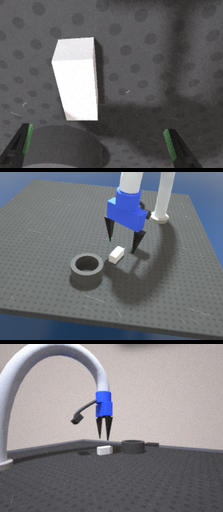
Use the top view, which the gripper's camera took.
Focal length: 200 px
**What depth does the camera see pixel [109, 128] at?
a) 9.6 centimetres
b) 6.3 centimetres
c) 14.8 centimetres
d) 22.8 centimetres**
d

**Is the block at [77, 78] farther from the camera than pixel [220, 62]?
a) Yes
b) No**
b

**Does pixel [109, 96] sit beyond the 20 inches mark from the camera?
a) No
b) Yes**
a

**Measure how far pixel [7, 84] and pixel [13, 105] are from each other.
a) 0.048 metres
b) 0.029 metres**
b

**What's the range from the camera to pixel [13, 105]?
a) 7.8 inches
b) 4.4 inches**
a

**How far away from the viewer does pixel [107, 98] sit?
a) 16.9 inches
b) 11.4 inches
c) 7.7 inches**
c

